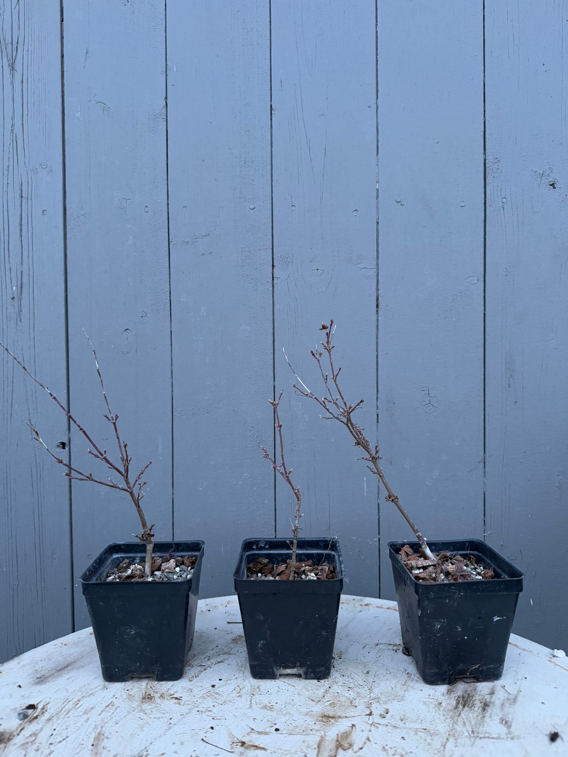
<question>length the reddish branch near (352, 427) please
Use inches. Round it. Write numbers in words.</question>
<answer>ten inches</answer>
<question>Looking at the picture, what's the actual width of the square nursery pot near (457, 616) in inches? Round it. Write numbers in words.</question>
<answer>four inches</answer>
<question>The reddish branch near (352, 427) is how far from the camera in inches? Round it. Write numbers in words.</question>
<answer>thirty inches</answer>
